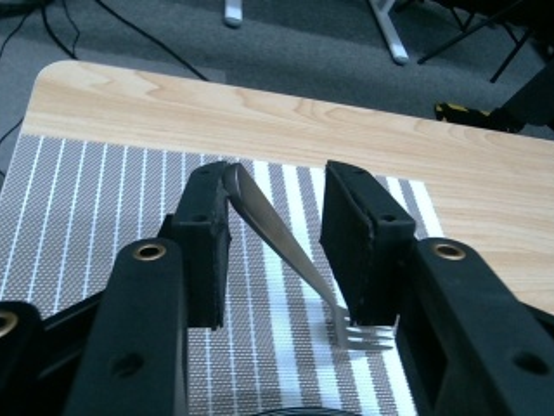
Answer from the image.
Q1. What's the straight distance from the point at (499, 234) over to the point at (101, 214)? Measure in inches. Answer in JSON.
A1. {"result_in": 12.2}

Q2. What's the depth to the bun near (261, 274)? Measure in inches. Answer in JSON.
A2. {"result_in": null}

Q3. what's the real distance the placemat near (103, 200) to the point at (4, 61)
Measure in inches. Answer in JSON.
A3. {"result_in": 46.4}

Q4. Depth of the point at (336, 378) from the viewer? Measure in inches. Answer in JSON.
A4. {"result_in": 8.3}

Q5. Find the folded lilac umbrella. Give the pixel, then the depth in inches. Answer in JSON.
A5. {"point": null, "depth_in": null}

